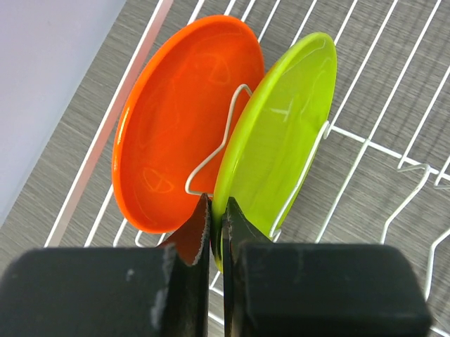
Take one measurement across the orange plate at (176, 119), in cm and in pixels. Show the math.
Physical size ~ 13.2 cm
Opposite edges: (126, 219), (232, 17)
Size in the image = sqrt((232 - 126)**2 + (219 - 17)**2) = 228 px
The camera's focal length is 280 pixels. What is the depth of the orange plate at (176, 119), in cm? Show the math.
Distance from the camera = focal length * physical size / size in the image = 280 * 13.2 / 228 = 16.2 cm
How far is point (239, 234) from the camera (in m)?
0.091
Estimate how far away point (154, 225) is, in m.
0.185
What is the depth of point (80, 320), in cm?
2.9
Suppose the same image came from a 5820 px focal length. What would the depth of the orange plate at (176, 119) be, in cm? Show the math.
Distance from the camera = focal length * physical size / size in the image = 5820 * 13.2 / 228 = 336.9 cm
